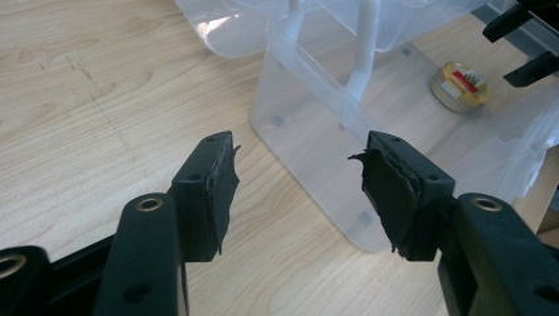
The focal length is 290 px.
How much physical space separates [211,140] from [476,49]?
53.7 cm

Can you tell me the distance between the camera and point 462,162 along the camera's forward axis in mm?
230

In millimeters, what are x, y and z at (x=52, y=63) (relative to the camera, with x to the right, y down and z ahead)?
(-197, -82, 245)

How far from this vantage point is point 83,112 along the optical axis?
23.0 centimetres

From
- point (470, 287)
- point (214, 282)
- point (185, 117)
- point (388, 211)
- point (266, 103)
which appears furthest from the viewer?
point (185, 117)

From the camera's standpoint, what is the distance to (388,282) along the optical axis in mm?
225

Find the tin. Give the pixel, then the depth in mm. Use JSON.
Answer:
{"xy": [462, 87], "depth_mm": 350}

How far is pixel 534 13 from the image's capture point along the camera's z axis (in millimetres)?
312

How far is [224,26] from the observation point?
1.026 feet

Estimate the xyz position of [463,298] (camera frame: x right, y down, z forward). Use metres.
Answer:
(0.042, 0.032, 0.065)

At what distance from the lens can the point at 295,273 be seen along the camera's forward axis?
210 millimetres

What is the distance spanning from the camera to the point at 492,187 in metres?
0.202

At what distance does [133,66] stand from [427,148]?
314 mm

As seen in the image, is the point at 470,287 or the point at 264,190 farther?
the point at 264,190

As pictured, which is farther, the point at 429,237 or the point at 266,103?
the point at 266,103

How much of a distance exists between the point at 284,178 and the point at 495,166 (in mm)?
158

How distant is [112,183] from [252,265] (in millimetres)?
118

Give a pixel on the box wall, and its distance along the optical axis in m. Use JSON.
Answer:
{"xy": [310, 152], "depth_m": 0.227}

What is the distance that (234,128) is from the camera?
261mm
